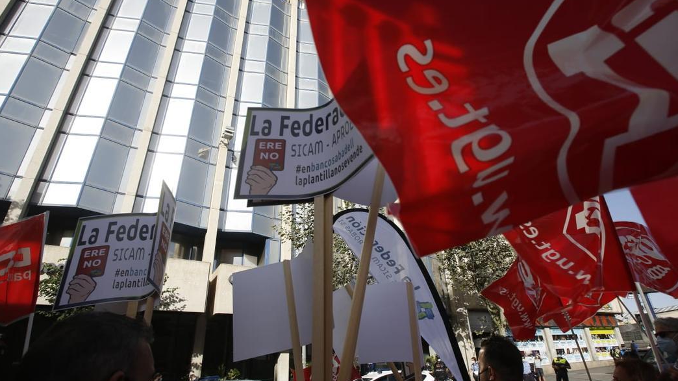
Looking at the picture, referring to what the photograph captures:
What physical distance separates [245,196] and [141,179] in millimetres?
17555

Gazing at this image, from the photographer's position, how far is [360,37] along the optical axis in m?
1.69

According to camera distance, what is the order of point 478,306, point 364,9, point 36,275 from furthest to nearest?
point 478,306, point 36,275, point 364,9

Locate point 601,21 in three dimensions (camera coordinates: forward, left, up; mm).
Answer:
(1348, -950, 610)

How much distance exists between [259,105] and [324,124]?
66.6 feet

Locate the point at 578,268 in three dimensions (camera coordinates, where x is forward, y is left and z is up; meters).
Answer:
(3.82, -2.42, -0.78)

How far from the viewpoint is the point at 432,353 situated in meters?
22.9

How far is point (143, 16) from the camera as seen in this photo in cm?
2183

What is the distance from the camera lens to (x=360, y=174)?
3142 millimetres

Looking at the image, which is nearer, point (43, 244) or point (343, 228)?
point (343, 228)

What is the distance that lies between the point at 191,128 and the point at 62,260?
28.2ft

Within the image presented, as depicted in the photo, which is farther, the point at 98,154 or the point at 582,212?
the point at 98,154

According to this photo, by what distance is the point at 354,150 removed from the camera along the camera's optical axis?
8.21 feet

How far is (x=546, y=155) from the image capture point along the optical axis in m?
1.36

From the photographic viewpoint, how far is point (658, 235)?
88.3 inches

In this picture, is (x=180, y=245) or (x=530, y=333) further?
(x=180, y=245)

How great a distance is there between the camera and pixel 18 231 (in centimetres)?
609

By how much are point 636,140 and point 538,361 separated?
29608 millimetres

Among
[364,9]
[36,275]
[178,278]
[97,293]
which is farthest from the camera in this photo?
[178,278]

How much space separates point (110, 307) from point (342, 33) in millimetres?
5137

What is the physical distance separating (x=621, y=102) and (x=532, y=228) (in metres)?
3.26

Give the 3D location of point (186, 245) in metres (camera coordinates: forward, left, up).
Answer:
(19.43, 7.66, -2.74)

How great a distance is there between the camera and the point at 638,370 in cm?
287
